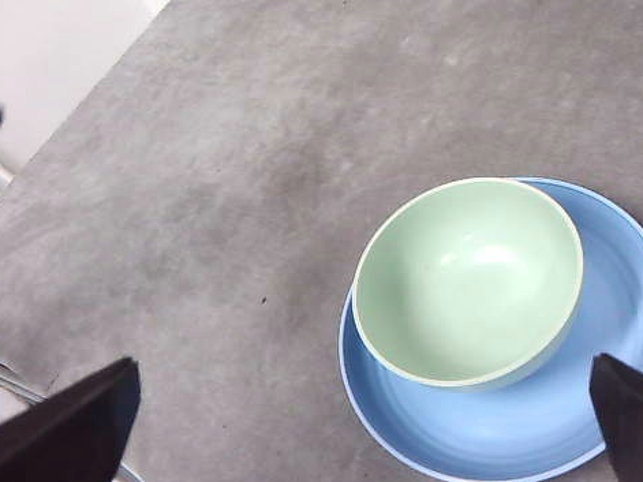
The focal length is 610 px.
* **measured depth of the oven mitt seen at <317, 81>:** no oven mitt in this image
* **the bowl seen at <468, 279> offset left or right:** right by 6.9 cm
